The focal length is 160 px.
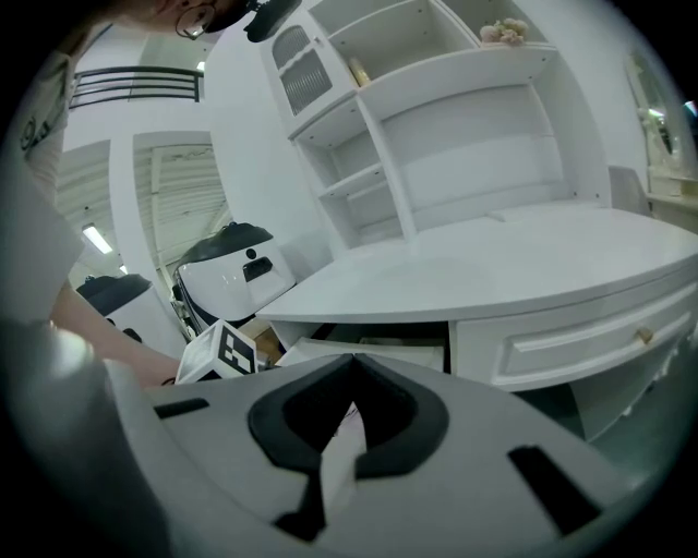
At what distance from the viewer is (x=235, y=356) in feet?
0.44

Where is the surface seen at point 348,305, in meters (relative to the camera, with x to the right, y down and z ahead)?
(-0.005, 0.042, 0.235)

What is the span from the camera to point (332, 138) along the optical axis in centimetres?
55.9

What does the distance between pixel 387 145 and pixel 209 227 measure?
5.72 meters

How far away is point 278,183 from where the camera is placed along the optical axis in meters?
0.93

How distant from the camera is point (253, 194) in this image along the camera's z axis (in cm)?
108.2

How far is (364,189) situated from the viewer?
675 millimetres

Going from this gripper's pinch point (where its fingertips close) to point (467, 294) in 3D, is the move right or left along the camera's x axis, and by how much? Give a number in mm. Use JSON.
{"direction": "right", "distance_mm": 131}

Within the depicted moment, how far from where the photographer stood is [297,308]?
293 millimetres

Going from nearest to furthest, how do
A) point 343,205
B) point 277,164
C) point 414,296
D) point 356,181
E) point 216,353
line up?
point 216,353
point 414,296
point 356,181
point 343,205
point 277,164

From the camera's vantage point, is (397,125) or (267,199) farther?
(267,199)

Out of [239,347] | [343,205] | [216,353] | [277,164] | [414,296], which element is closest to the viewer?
[216,353]

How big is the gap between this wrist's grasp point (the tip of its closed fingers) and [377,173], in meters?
0.56

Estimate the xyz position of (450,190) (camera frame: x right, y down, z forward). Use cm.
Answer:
(39.2, -34.1, 55.0)

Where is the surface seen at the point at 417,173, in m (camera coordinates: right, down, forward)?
(0.266, -0.418, 0.582)

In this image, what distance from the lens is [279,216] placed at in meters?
1.03

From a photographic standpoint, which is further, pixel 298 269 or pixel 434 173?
pixel 298 269

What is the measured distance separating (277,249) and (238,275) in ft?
0.95

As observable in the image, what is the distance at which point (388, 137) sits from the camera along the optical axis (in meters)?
0.56

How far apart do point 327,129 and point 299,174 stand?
16.56 inches

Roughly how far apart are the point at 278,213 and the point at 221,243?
1.704ft

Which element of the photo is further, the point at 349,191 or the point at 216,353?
the point at 349,191

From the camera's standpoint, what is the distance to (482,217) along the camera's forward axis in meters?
0.53

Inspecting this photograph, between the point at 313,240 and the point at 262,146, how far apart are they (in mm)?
784

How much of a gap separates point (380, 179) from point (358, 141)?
22.8cm

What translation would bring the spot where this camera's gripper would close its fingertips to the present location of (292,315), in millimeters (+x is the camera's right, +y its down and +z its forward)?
(-96, 16, 170)
